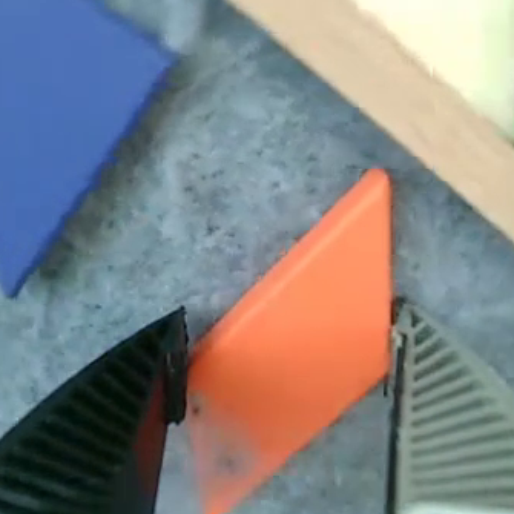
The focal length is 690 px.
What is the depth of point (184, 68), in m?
0.10
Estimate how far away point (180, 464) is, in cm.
13.2
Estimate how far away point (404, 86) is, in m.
0.09
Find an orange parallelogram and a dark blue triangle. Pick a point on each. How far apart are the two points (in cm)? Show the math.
Orange parallelogram: pixel (299, 352), depth ≈ 11.3 cm
Dark blue triangle: pixel (40, 77), depth ≈ 9.4 cm
Gap in the image plane ≈ 5.5 cm
Depth gap = 11.3 - 9.4 = 1.9 cm
Total distance = √(gap in the image plane² + depth gap²) = √(5.5² + 1.9²) = 5.8 cm
